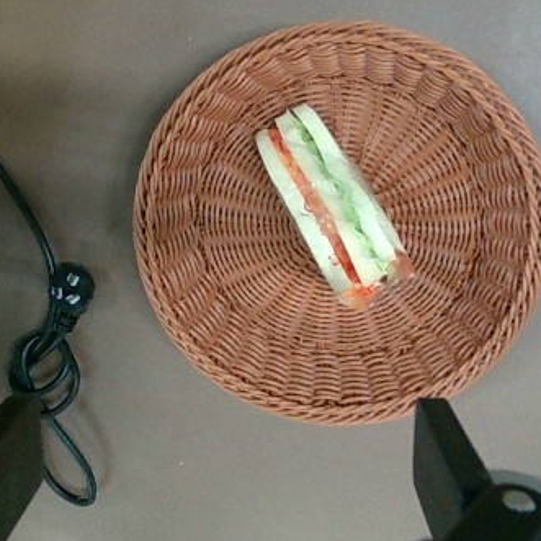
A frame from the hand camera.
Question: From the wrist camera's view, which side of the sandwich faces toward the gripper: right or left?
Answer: left

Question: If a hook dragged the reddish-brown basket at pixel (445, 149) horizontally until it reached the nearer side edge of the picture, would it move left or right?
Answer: right

